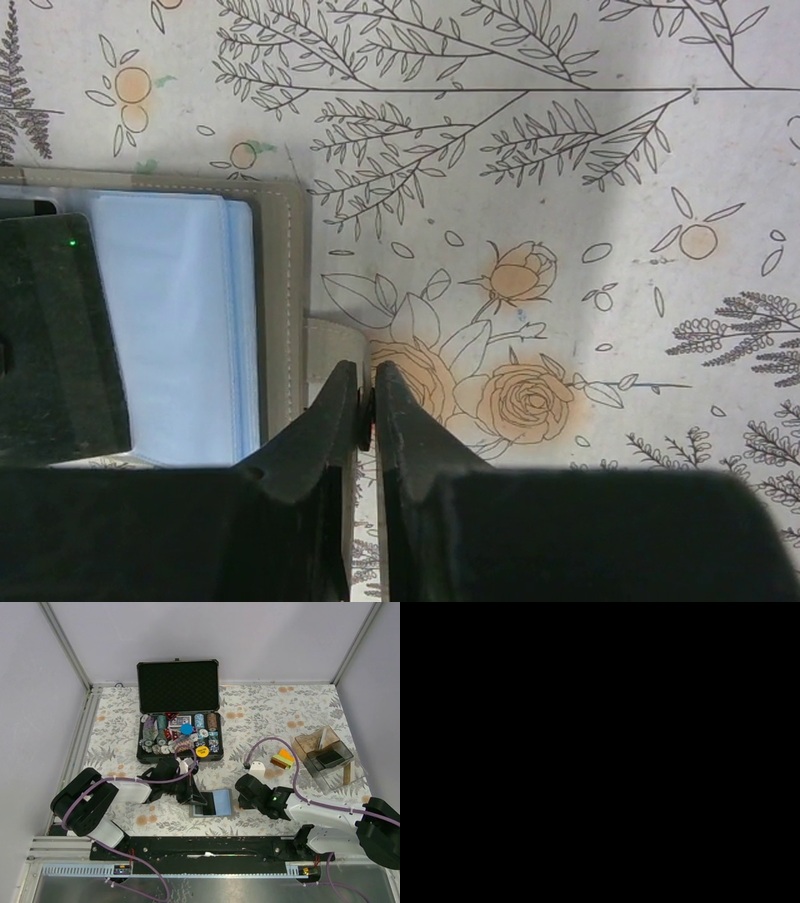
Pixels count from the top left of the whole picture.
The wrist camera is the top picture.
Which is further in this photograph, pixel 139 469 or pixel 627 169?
pixel 627 169

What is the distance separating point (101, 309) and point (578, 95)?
15.6 centimetres

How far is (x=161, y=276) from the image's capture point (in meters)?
0.161

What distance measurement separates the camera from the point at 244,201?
15.2cm

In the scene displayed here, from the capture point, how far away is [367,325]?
0.169 metres

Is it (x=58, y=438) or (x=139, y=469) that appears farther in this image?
(x=58, y=438)

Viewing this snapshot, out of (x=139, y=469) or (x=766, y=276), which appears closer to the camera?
(x=139, y=469)

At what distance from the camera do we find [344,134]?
0.158 metres

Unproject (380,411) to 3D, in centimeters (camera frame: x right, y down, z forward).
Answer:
(-0.4, 2.2, 10.6)

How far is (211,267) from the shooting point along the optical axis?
0.157 metres

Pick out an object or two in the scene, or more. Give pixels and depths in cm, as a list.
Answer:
- holder (279, 251): 16.5 cm

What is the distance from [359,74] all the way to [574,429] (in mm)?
121

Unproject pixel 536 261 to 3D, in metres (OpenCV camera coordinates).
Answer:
(0.039, -0.011, 0.156)

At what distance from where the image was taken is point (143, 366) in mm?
171

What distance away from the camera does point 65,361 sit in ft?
0.556

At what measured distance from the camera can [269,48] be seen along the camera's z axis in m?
0.156

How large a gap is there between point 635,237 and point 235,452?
13.6cm

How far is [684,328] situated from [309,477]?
0.402 ft
